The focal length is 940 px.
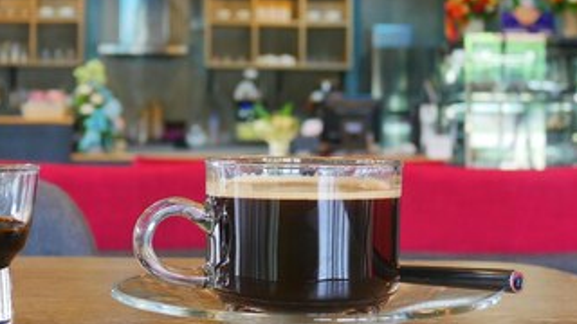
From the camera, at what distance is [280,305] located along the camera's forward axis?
2.22 feet

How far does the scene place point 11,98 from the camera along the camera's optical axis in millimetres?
7908

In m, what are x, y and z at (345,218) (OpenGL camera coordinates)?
(0.04, -0.04, -0.69)

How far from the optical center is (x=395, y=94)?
8402mm

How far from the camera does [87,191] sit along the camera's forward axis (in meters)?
2.55

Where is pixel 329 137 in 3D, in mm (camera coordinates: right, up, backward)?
(297, 181, -6914)

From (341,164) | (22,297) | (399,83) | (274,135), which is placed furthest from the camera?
(399,83)

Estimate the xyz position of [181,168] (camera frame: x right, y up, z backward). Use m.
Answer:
(-0.29, -0.02, -2.53)

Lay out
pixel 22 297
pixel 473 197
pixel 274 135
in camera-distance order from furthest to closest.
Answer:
pixel 274 135, pixel 473 197, pixel 22 297

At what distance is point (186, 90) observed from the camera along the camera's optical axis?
879 centimetres

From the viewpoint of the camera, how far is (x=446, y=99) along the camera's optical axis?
6495 mm

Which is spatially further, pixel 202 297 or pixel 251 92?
pixel 251 92

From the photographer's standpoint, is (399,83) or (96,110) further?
(399,83)

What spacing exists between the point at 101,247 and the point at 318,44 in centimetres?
649

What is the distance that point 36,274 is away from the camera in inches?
39.8

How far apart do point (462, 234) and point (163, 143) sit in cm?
600

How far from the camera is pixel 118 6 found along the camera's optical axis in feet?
28.7

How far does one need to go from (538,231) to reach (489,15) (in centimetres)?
391

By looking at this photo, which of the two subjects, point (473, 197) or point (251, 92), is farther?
point (251, 92)

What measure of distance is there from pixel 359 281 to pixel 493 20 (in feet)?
19.7

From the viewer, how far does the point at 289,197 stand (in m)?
0.68

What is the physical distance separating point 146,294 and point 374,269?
17 centimetres

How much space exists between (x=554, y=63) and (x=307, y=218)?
5.96m
